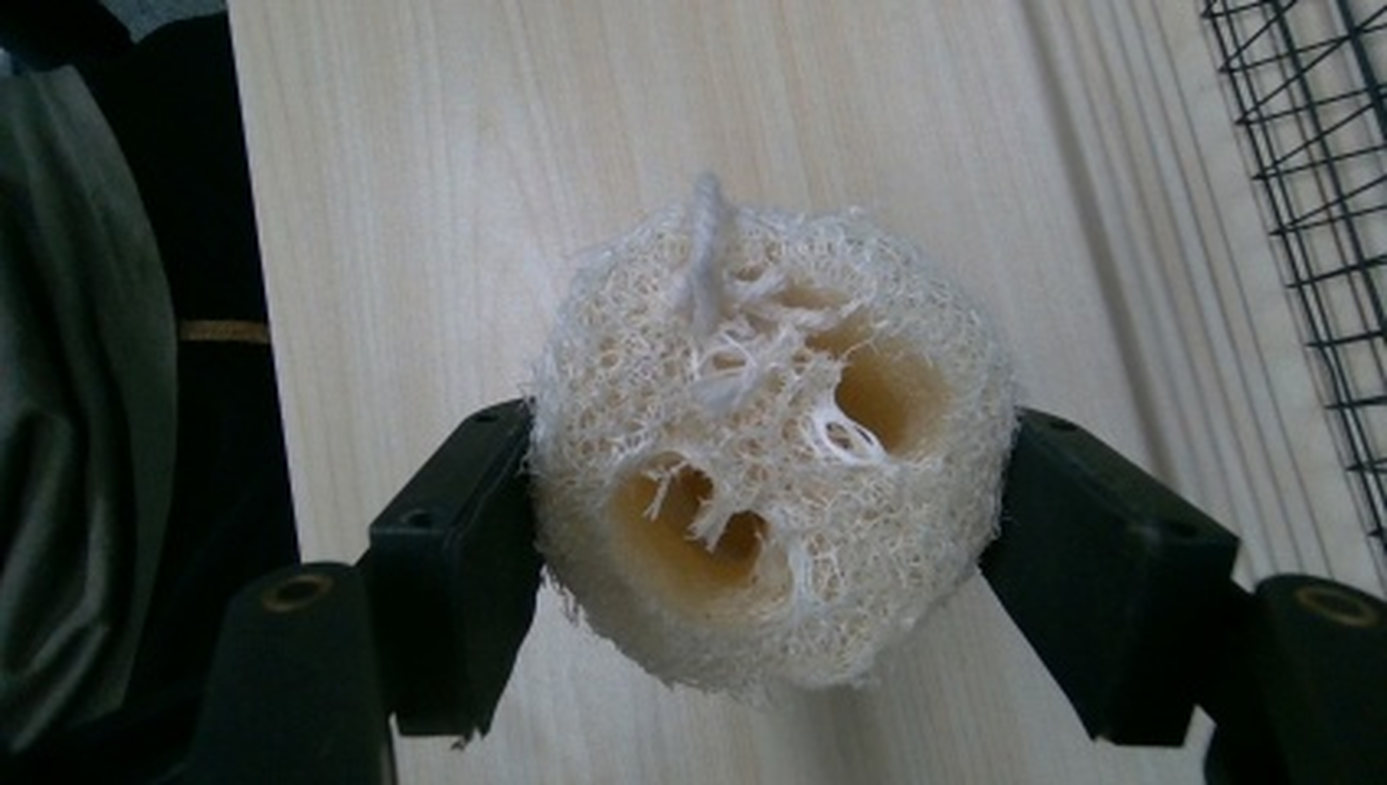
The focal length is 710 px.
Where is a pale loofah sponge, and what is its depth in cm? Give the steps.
Location: (773, 381)
Edges: (703, 686), (825, 218)
Span in the image = sqrt((825 - 703)^2 + (686 - 218)^2) = 484 px
Physical span: about 5.4 cm
Distance = focal length * physical span / span in the image = 710 * 5.4 / 484 = 7.9 cm
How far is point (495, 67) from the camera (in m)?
0.190
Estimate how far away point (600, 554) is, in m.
0.079
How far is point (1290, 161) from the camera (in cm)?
15.9
